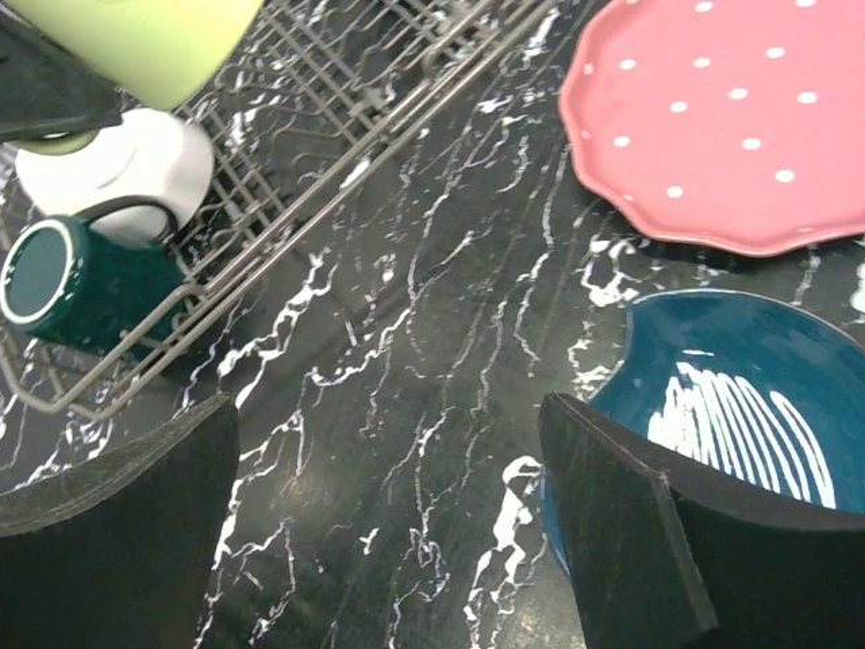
**Tell me how far the end effector's fingertips are from the mug at (147,156).
a. 17.3 cm
b. 34.8 cm
c. 70.4 cm**
b.

**What forward advance puts the fingertips level with the dark green cup?
a. 28.2 cm
b. 10.6 cm
c. 17.3 cm**
c.

**Hey, is the pink plate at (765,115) within 60 cm of your fingertips right now?
a. No
b. Yes**
b.

**Robot, is the rack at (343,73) under 84 cm from your finger tips?
a. No
b. Yes**
b.

**Which way must you shift to be aligned with the dark green cup: left or right?
a. left
b. right**
a.

